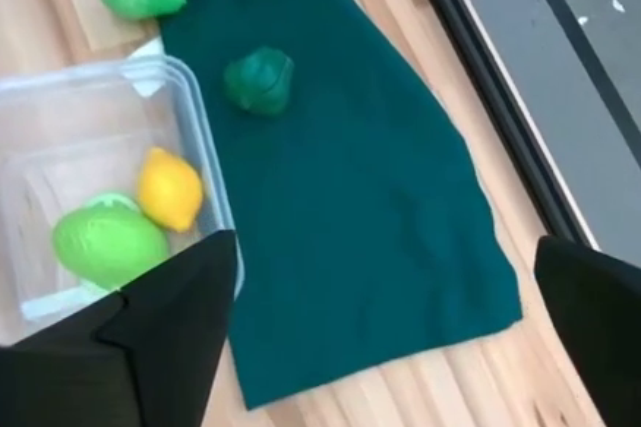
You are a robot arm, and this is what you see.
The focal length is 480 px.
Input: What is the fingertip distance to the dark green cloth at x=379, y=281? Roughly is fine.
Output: 267 mm
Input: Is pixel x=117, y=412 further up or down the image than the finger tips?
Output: down
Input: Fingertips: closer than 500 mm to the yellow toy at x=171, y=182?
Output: yes
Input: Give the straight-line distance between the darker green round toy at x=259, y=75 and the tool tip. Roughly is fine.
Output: 265 mm
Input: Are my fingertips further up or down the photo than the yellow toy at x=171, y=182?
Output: down
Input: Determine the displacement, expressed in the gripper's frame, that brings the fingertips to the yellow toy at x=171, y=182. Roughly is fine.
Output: left by 121 mm, down by 61 mm, forward by 198 mm
